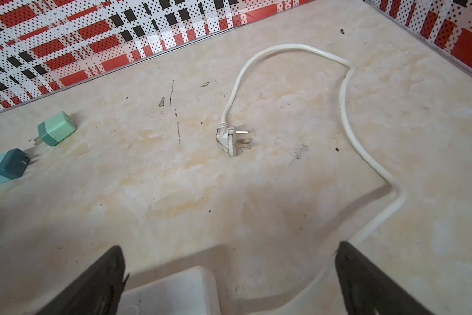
Input: does the gripper need to shift right to line up with the teal plug at pixel column 58, row 126
Reply YES or NO.
Output: NO
Input: Could you estimate how far the teal plug at pixel column 58, row 126 is from the camera (millimetres)?
Output: 350 millimetres
